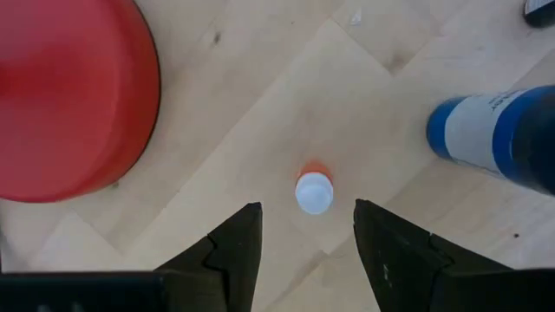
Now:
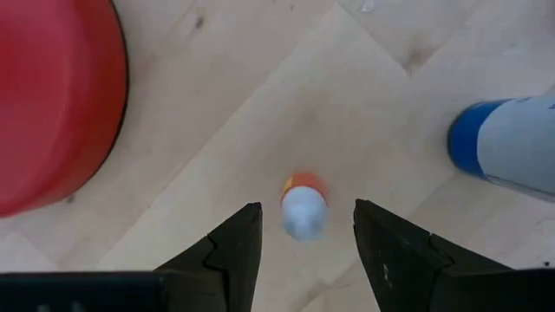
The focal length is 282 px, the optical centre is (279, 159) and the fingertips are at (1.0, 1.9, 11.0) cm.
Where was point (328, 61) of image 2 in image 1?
[324, 67]
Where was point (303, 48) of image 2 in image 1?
[303, 56]
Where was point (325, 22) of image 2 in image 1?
[321, 34]
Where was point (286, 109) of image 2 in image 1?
[291, 108]
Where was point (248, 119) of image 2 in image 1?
[260, 117]
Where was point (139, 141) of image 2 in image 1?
[170, 136]
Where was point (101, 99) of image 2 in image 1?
[140, 103]
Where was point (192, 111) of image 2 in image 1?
[212, 111]
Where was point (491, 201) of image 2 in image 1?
[465, 183]
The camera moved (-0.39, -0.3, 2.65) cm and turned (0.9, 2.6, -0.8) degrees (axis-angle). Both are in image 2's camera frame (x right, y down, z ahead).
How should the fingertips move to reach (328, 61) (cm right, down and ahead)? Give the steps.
In image 1: (324, 67)
Lens distortion: small
Without the rotation = (324, 67) rotated by (-0.9, -2.6, 0.8) degrees = (312, 73)
Parallax in x = 312 − 328 = -16 px
Pixels from centre = 312 − 279 = 33 px
Depth = (focal length × move right − pixels from centre × move ahead) ÷ parallax = (282 × (-0.39) − 33 × 2.65) ÷ (-16) = (-109.98 − 87.45) ÷ (-16) = -197.43 ÷ (-16) = 12.3 cm
Right of the camera = (x − centre x) × depth ÷ focal length = (328 − 279) × 12.3 ÷ 282 = 2.1 cm
Down from the camera = (y − centre y) × depth ÷ focal length = (61 − 159) × 12.3 ÷ 282 = -4.3 cm
Offset = (right, down, depth) − fingertips = (2.1, -4.3, 12.3) − (1.0, 1.9, 11.0) = (1.1, -6.2, 1.3) cm
Between the fingers? no
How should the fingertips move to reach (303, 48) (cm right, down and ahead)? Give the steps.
In image 1: (303, 56)
Lens distortion: small
Without the rotation = (303, 56) rotated by (-0.9, -2.6, 0.8) degrees = (291, 62)
Parallax in y = 62 − 48 = 14 px
Pixels from centre = 62 − 159 = -97 px
Depth = (focal length × move down − pixels from centre × move ahead) ÷ parallax = (282 × (-0.3) − (-97) × 2.65) ÷ 14 = (-84.6 − (-257.05)) ÷ 14 = 172.45 ÷ 14 = 12.3 cm
Right of the camera = (x − centre x) × depth ÷ focal length = (303 − 279) × 12.3 ÷ 282 = 1.0 cm
Down from the camera = (y − centre y) × depth ÷ focal length = (48 − 159) × 12.3 ÷ 282 = -4.8 cm
Offset = (right, down, depth) − fingertips = (1.0, -4.8, 12.3) − (1.0, 1.9, 11.0) = (0.0, -6.7, 1.3) cm
Between the fingers? no
